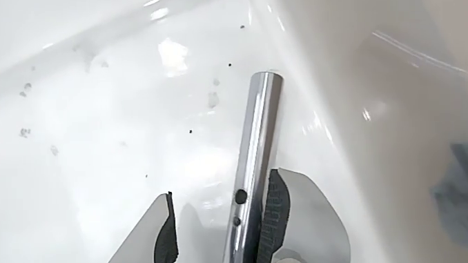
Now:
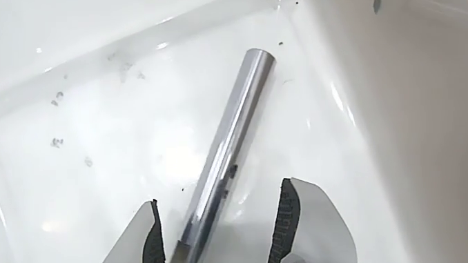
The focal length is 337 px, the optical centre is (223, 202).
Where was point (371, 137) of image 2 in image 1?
[336, 118]
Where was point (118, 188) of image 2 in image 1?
[83, 177]
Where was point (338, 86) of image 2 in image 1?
[301, 68]
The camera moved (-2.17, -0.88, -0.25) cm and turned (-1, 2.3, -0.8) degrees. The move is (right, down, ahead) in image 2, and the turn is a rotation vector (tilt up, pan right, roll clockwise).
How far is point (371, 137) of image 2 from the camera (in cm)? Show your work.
Match in image 1: (336, 118)
Lens distortion: too large to triangulate
Depth by eye: about 14.0 cm
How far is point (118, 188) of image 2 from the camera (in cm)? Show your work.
Match in image 1: (83, 177)
Lens distortion: small
Without the rotation = (83, 177) rotated by (1, -2.3, 0.8) degrees = (67, 168)
Disparity in x = 67 - 118 = -51 px
Pixels from centre = 67 - 223 = -156 px
Depth = (focal length * move right - pixels from centre * move ahead) / disparity = (337 * (-2.17) - (-156) * (-0.25)) / (-51) = (-731.29 - 39) / (-51) = -770.29 / (-51) = 15.1 cm
